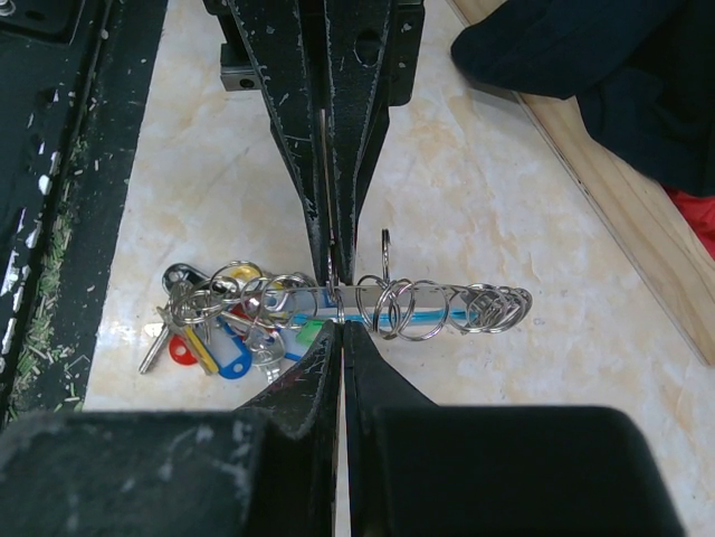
1. Distance of the spot at pixel 391,239 from camera < 47 cm? Yes or no?
Yes
2. depth of the spot at pixel 58,357
Use cm. Number only.
26.0
3. how far away is the spot at pixel 683,142 from the camera in this shot
Use cm. Number only.
32.6
4. What distance is there between the spot at pixel 58,357 and the spot at pixel 254,355 (cm)? Number only.
11.6
5. Which is closer to the camera if you compare the spot at pixel 254,355 and the spot at pixel 541,384?
spot at pixel 254,355
6. What's the camera's distance to the spot at pixel 591,234 (cm)? Number only.
38.6
7. How far is the spot at pixel 591,234 to the spot at pixel 391,239 (cm)? Number only.
19.2
